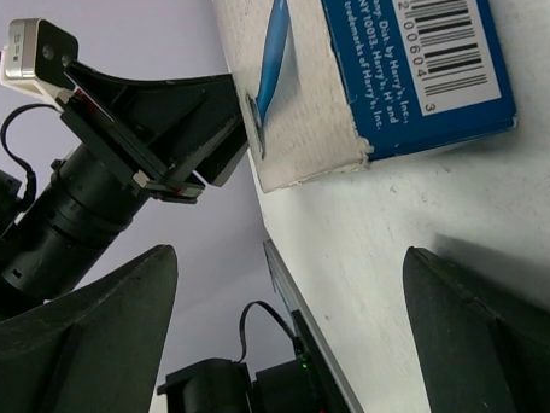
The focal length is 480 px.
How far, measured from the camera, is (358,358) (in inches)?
11.80

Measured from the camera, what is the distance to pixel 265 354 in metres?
0.800

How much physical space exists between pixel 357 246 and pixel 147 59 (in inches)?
19.64

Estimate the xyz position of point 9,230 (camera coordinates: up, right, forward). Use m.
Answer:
(-0.015, -0.168, 0.304)

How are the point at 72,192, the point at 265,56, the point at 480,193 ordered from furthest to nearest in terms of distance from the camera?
the point at 72,192, the point at 265,56, the point at 480,193

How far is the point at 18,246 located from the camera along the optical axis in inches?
12.10

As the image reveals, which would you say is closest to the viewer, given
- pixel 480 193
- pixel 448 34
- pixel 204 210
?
pixel 448 34

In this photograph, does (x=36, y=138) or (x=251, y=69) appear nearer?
(x=251, y=69)

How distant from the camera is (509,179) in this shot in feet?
0.321

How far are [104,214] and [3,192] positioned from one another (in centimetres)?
6.0

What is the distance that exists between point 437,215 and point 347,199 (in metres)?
0.091

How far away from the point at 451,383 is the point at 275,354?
0.730 meters

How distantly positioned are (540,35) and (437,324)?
0.068 m

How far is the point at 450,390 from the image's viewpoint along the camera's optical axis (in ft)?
0.346

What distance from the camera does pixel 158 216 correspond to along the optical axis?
695 mm

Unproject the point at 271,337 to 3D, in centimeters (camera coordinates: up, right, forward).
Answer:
(-21.6, -0.4, 79.3)

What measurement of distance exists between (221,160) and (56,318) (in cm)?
24.0

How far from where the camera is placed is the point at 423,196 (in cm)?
14.1

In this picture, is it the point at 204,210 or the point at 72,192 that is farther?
the point at 204,210

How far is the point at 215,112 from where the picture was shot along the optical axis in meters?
0.286

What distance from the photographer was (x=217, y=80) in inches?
11.29

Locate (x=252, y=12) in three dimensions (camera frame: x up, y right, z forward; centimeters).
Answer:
(6.3, -0.7, 15.3)

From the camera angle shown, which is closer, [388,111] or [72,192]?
[388,111]
